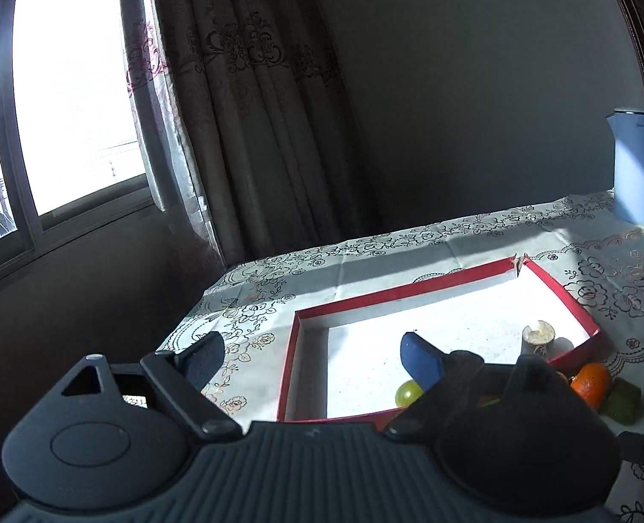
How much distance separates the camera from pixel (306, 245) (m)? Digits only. 0.969
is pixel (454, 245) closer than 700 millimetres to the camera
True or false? True
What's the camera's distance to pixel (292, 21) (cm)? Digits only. 99.6
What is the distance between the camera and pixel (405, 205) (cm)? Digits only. 133.9
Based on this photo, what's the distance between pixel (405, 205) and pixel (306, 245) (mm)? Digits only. 587
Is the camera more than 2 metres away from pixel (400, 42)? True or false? False
